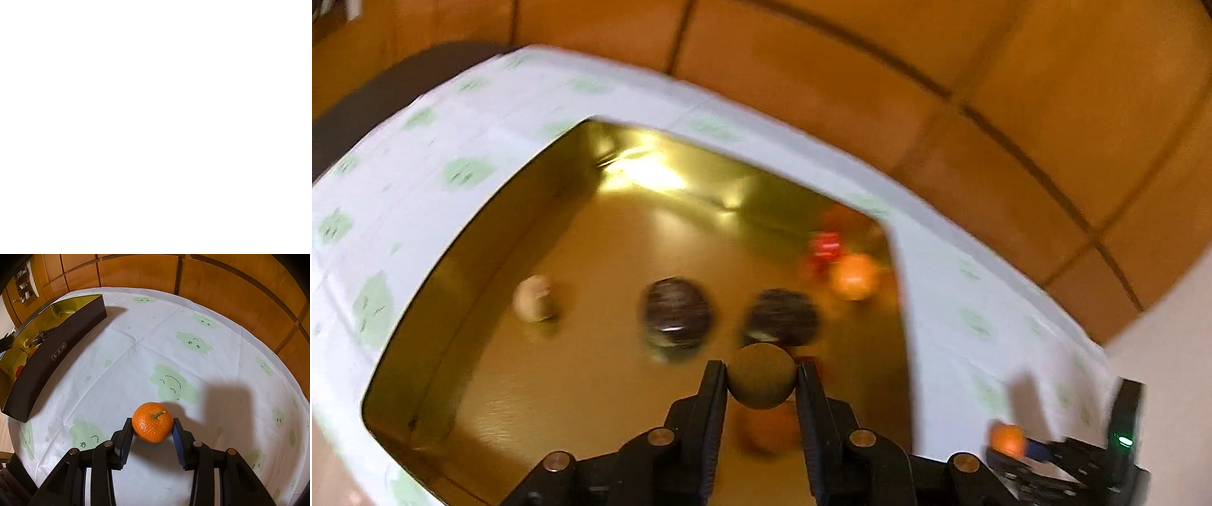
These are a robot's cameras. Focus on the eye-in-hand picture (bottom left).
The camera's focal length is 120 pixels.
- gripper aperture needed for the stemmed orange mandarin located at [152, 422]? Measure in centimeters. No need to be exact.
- About 4cm
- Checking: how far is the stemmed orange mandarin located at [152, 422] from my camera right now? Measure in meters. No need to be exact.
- About 0.10m
